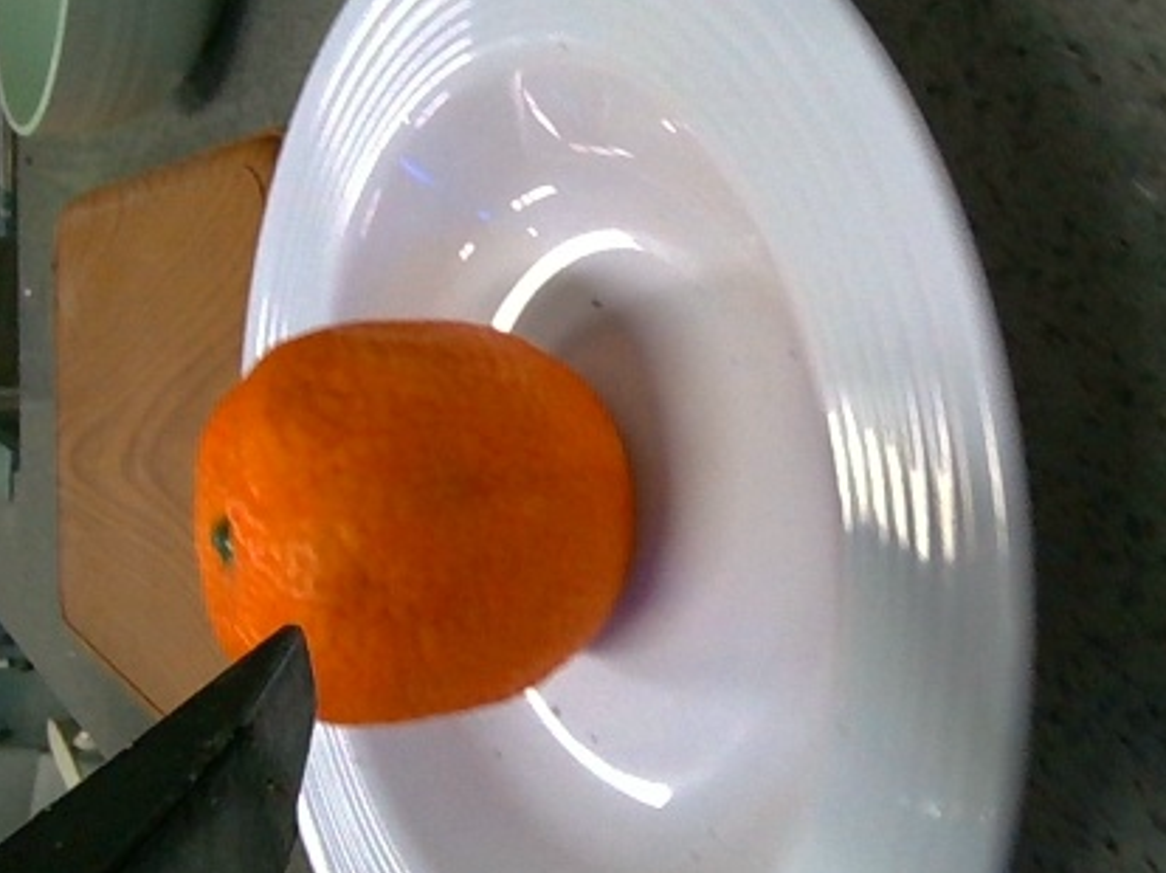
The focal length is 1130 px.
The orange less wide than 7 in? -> yes
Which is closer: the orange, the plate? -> the plate
